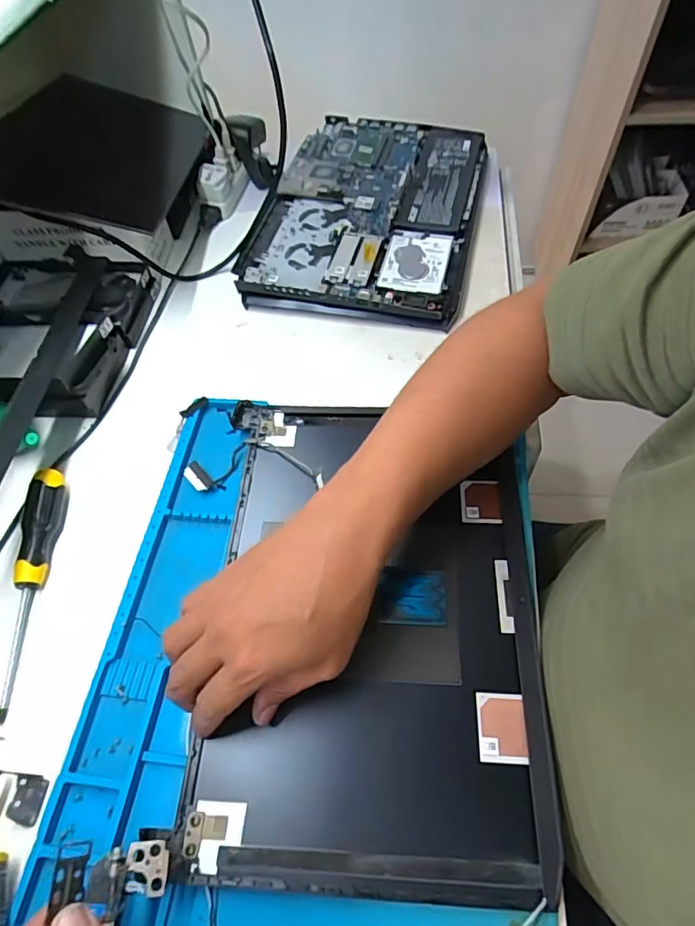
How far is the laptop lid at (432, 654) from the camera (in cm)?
39.3
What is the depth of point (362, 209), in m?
0.633
